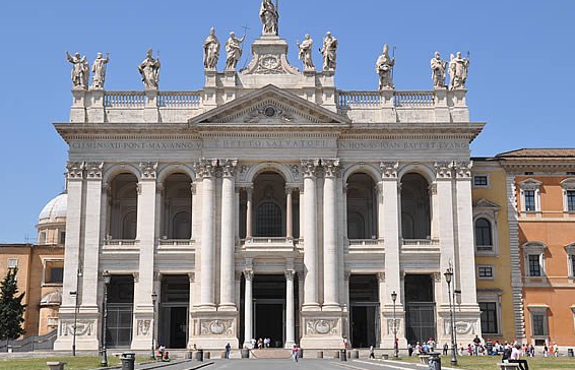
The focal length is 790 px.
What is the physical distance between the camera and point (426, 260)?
61.0 m

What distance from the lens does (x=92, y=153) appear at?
62006 millimetres

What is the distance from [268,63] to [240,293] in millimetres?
18600

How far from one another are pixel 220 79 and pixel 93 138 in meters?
11.1

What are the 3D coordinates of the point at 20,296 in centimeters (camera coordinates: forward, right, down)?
(7323, -2498, 1042)

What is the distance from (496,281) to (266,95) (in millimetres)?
23348

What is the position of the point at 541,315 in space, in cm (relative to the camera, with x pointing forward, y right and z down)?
(6190, 1996, 1024)

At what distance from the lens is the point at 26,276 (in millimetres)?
78415

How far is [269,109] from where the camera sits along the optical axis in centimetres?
6137

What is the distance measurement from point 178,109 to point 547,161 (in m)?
29.9

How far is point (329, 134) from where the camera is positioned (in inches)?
2410

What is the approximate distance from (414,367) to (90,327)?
29341 millimetres

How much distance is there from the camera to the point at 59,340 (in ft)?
192

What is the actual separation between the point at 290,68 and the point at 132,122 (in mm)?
13356

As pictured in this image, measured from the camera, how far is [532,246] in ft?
207

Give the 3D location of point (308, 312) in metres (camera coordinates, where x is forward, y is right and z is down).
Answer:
(58.40, 1.55, 9.48)

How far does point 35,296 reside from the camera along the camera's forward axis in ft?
259

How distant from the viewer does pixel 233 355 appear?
184 ft
